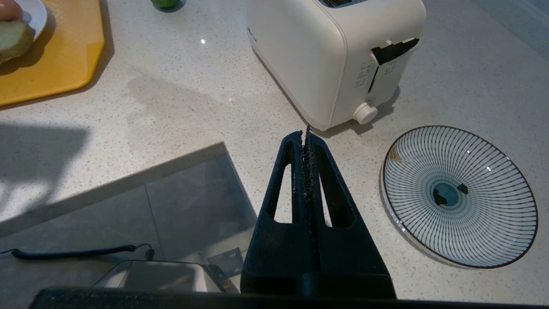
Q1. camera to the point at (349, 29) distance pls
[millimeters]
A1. Estimated at 269 mm.

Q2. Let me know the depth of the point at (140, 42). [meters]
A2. It's 0.480 m away.

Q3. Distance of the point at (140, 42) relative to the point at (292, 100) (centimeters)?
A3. Straight line: 29.6 cm.

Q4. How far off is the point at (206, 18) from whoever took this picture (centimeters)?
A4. 51.8 cm, roughly.

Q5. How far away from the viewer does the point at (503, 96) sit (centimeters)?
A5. Around 46.4 cm.

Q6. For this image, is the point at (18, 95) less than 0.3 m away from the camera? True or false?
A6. False

